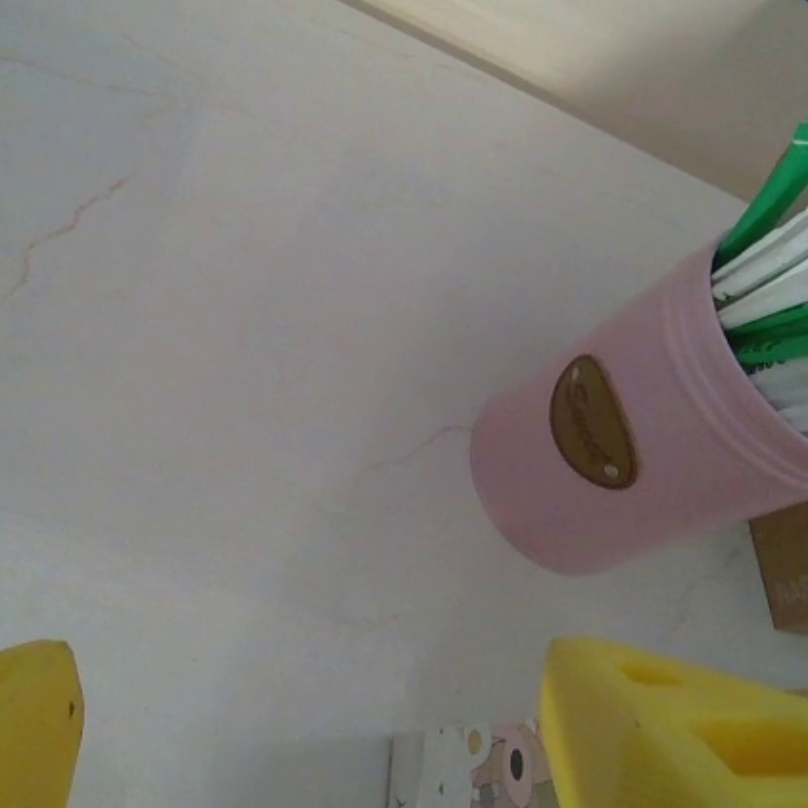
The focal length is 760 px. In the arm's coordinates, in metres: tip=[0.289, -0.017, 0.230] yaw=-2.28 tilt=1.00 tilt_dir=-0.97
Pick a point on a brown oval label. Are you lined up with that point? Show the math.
Brown oval label: pixel (590, 425)
Going straight down, the gripper lands at: (90, 760)
Offset right in the picture ≈ 0.173 m
Offset up in the picture ≈ 0.122 m
Picture right, in the arm's axes = (cos(yaw), sin(yaw)) = (cos(-2.28), sin(-2.28)) = (-0.651, -0.759)
Picture up, in the arm's axes = (-sin(yaw), cos(yaw)) = (0.759, -0.651)
Move = offset right × picture right + offset up × picture up = 0.173 × (-0.651, -0.759) + 0.122 × (0.759, -0.651) = (-0.020, -0.211) m
Goal = tip + move = (0.289, -0.017) + (-0.020, -0.211) = (0.269, -0.228) m
Length of the move = √((-0.020)² + (-0.211)²) = 0.212 m
Lined up (within 0.02 m)? 0.212 ≥ 0.02, so no
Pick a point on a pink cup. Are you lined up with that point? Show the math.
Pink cup: pixel (640, 444)
Going straight down, the gripper lands at: (90, 760)
Offset right in the picture ≈ 0.180 m
Offset up in the picture ≈ 0.108 m
Picture right, in the arm's axes = (cos(yaw), sin(yaw)) = (cos(-2.28), sin(-2.28)) = (-0.651, -0.759)
Picture up, in the arm's axes = (-sin(yaw), cos(yaw)) = (0.759, -0.651)
Move = offset right × picture right + offset up × picture up = 0.180 × (-0.651, -0.759) + 0.108 × (0.759, -0.651) = (-0.035, -0.207) m
Goal = tip + move = (0.289, -0.017) + (-0.035, -0.207) = (0.254, -0.224) m
Length of the move = √((-0.035)² + (-0.207)²) = 0.210 m
Lined up (within 0.02 m)? 0.210 ≥ 0.02, so no
